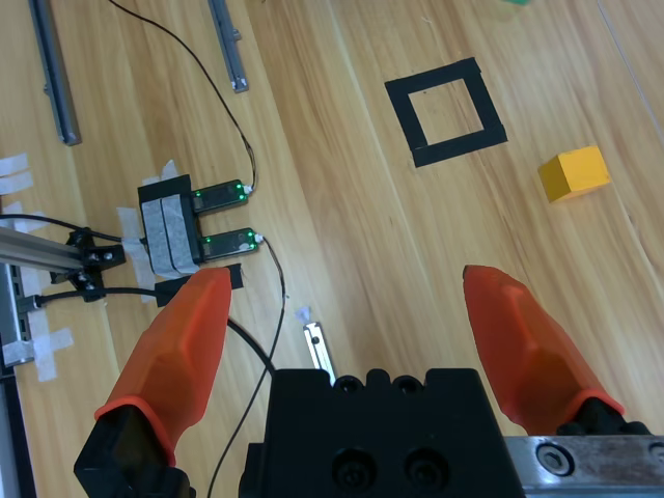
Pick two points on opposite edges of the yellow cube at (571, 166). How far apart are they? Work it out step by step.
Physical size ≈ 4.2 cm
Edges: (566, 151), (580, 194)
Size in the image = sqrt((580 - 566)^2 + (194 - 151)^2) = 45 px
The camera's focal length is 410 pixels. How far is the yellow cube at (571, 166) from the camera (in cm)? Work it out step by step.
Distance from the camera = focal length * physical size / size in the image = 410 * 4.2 / 45 = 38.3 cm
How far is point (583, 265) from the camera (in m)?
0.40
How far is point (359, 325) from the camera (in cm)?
40.0
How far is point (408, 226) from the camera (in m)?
0.41
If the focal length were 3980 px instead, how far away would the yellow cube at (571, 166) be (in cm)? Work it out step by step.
Distance from the camera = focal length * physical size / size in the image = 3980 * 4.2 / 45 = 371.5 cm
